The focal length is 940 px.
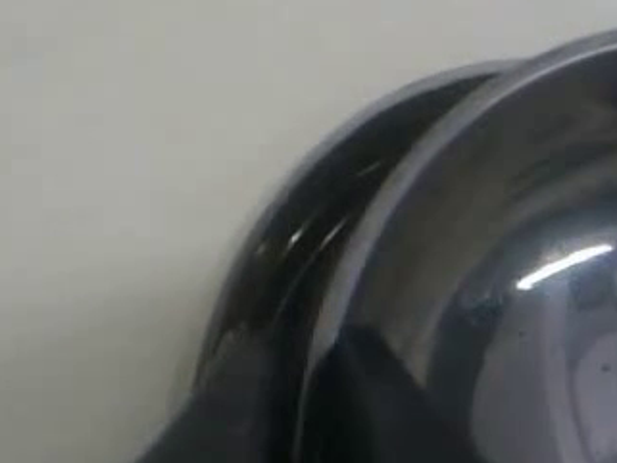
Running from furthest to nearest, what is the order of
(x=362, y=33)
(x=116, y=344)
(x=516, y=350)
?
(x=362, y=33) > (x=116, y=344) > (x=516, y=350)

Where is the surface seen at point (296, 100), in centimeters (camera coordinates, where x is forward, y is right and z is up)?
(22.8, -0.3, 3.2)

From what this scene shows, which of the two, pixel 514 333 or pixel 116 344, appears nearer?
pixel 514 333

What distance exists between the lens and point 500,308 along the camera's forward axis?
0.16 metres

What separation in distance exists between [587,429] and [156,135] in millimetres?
113

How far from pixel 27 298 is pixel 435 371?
0.298ft

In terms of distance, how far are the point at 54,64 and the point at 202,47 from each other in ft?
0.11

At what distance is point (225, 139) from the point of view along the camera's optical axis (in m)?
0.22

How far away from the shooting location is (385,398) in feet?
0.32

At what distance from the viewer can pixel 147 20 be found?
22.1 cm

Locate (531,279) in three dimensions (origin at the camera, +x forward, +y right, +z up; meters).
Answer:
(0.167, 0.039, -0.008)

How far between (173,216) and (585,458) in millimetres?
103

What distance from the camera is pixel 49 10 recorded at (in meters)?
0.21

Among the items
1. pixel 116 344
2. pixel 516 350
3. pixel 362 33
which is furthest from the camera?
pixel 362 33

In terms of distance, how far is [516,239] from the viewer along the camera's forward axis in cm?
16.7

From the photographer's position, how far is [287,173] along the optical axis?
22.3 cm

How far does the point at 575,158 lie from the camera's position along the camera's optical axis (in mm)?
166

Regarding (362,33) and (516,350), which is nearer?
(516,350)

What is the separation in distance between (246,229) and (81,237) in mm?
37

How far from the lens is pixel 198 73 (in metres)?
0.22

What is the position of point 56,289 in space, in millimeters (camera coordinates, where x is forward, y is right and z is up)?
(203, -54, -12)

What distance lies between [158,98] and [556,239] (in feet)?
0.32

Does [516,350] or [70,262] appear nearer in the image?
[516,350]
